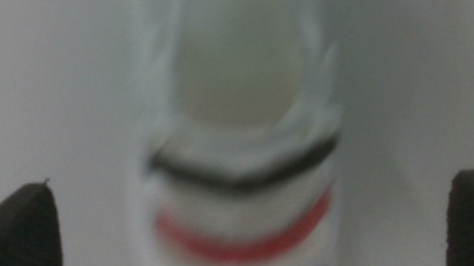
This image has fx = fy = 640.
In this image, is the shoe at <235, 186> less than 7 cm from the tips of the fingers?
yes
